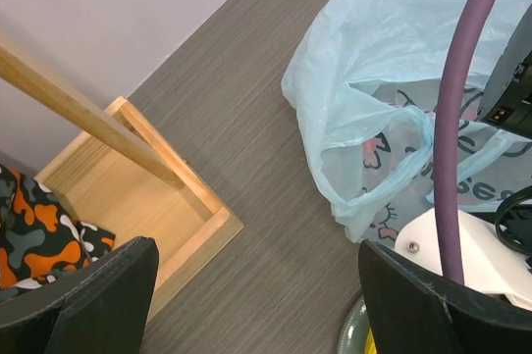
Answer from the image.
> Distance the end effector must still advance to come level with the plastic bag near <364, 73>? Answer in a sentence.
The forward distance from the fingertips along the approach axis to the plastic bag near <364, 73> is 0.258 meters.
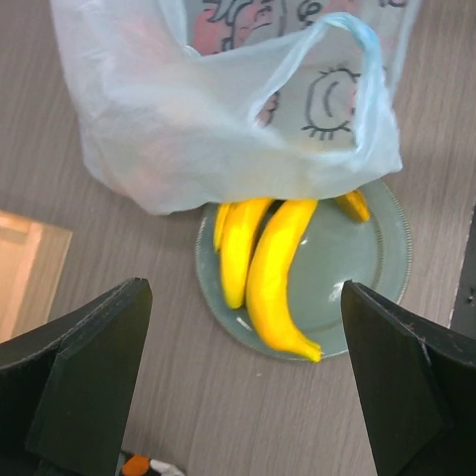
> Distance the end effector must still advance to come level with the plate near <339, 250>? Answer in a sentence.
The forward distance from the fingertips along the approach axis to the plate near <339, 250> is 0.167 meters.
